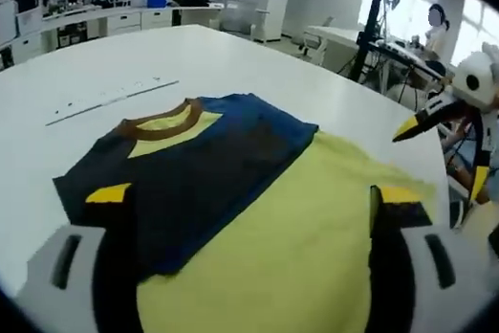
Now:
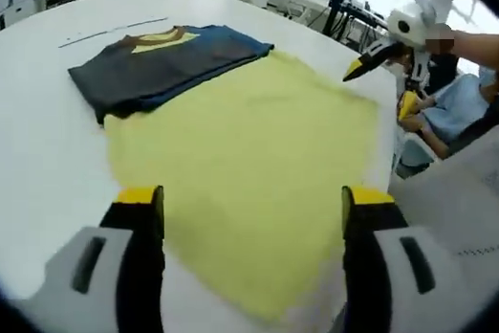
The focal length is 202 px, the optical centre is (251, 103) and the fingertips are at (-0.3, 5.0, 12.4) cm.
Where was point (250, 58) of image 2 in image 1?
[293, 157]
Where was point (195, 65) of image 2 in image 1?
[221, 187]
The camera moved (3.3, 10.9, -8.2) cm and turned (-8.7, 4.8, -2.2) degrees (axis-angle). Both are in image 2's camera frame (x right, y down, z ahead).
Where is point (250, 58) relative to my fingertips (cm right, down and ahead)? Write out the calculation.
Same point in image 1: (293, 157)
Lens distortion: small
Without the rotation = (293, 157) rotated by (8.7, -4.8, 2.2) degrees = (273, 126)
Disparity in y = 126 - 58 = 68 px
Pixels from centre = 126 - 103 = 23 px
Depth = (focal length × move down - pixels from centre × move ahead) / disparity = (202 × 10.9 - 23 × (-8.2)) / 68 = (2201.8 - (-188.6)) / 68 = 2390.4 / 68 = 35.2 cm
Right of the camera ≈ 0.0 cm
Down from the camera ≈ -7.9 cm
Offset = (right, down, depth) - fingertips = (0.0, -7.9, 35.2) - (-0.3, 5.0, 12.4) = (0.3, -12.9, 22.8) cm
Between the fingers? no
